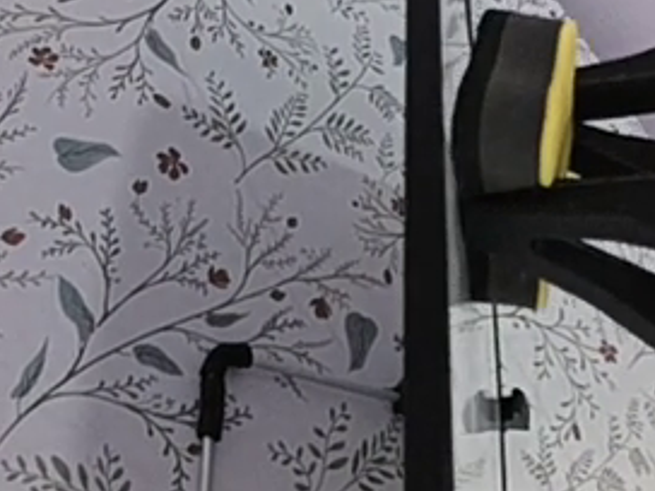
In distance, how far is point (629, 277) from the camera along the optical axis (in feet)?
0.555

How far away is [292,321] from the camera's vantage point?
0.386m

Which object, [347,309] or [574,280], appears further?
[347,309]

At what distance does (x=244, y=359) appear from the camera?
1.179ft

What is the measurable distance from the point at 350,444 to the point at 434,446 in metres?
0.286

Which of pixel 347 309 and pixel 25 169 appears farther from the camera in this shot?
pixel 347 309

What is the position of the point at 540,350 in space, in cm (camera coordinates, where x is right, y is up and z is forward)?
(12.8, -6.4, 48.1)

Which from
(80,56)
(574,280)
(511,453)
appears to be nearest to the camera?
(574,280)

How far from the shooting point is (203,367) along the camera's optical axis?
13.65 inches

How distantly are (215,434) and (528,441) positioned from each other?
0.191 metres

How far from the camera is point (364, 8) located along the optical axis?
1.776 ft

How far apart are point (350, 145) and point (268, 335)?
0.461 feet

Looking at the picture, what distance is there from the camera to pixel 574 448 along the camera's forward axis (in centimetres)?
45.8

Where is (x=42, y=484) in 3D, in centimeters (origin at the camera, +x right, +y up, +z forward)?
(-10.6, -8.8, 28.3)

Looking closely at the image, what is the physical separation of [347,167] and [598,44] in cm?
43.7

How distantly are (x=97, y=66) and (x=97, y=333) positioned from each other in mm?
138

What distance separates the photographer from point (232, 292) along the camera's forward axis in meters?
0.374

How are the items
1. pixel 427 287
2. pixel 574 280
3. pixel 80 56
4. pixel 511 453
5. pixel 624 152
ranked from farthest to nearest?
pixel 511 453 > pixel 80 56 > pixel 624 152 > pixel 574 280 > pixel 427 287

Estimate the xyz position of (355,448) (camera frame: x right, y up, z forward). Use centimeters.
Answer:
(1.2, -9.4, 37.2)

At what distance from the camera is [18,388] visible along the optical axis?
0.295m

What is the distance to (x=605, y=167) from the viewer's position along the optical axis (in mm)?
194

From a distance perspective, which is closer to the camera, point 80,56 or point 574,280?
point 574,280

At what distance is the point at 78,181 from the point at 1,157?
0.120ft
